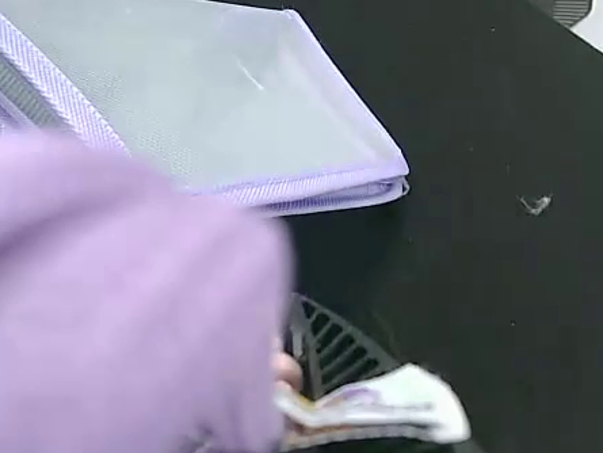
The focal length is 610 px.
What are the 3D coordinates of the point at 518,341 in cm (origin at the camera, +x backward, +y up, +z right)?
(-34.8, -6.4, 12.1)

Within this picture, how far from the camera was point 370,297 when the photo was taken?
0.323 metres

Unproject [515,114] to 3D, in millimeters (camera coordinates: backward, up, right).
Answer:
(-407, 74, 141)

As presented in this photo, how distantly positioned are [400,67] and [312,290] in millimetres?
161

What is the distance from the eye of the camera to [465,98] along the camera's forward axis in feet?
1.296

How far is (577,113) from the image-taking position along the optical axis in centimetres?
42.9

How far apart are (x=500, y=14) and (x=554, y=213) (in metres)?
0.150

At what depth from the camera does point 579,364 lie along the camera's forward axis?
1.173 ft

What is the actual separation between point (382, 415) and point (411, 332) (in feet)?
0.797

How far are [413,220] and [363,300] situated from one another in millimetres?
59

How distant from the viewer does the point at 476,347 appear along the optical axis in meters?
0.336

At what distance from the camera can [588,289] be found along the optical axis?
0.379 metres

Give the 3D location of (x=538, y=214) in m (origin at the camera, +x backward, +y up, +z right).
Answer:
(-0.385, 0.007, 0.147)

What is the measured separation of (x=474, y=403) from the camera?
325mm

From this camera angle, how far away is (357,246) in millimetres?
330

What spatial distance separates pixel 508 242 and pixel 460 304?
0.056 meters

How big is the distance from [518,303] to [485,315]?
2.5cm

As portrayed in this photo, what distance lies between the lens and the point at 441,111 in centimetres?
38.4
